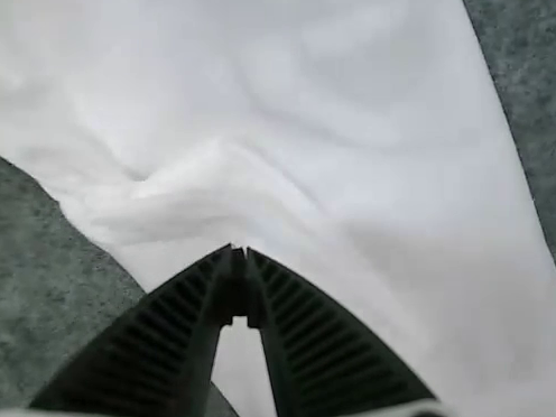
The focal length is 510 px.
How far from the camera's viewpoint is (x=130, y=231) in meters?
0.175

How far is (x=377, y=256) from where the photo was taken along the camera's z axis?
187 mm

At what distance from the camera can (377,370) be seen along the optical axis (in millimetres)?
91

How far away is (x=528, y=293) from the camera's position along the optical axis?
196 mm

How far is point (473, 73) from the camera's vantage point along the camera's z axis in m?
0.158

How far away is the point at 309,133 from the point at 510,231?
0.082m

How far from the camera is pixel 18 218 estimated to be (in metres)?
0.178

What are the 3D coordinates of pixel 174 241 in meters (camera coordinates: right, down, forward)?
(-0.037, 0.012, 0.181)

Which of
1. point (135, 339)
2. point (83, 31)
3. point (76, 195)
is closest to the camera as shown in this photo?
point (135, 339)

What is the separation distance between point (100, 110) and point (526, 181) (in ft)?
0.471

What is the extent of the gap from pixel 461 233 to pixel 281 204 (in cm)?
6.6

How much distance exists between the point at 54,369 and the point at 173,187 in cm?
10.1

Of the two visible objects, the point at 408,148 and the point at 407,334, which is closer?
the point at 408,148

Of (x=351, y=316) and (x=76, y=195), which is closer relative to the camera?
(x=351, y=316)

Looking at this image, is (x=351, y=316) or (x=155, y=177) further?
(x=155, y=177)

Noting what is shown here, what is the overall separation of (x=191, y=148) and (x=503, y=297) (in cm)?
13.0

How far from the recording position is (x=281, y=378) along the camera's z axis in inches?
3.62

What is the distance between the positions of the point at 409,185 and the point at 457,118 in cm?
2.7

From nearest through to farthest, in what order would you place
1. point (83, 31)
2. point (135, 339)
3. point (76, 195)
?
1. point (135, 339)
2. point (83, 31)
3. point (76, 195)

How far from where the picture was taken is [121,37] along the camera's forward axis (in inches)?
5.97

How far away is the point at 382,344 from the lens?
9.8 cm

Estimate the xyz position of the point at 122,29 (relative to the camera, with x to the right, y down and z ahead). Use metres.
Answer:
(-0.046, -0.053, 0.151)

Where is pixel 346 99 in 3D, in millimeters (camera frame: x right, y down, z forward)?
(22, -35, 161)
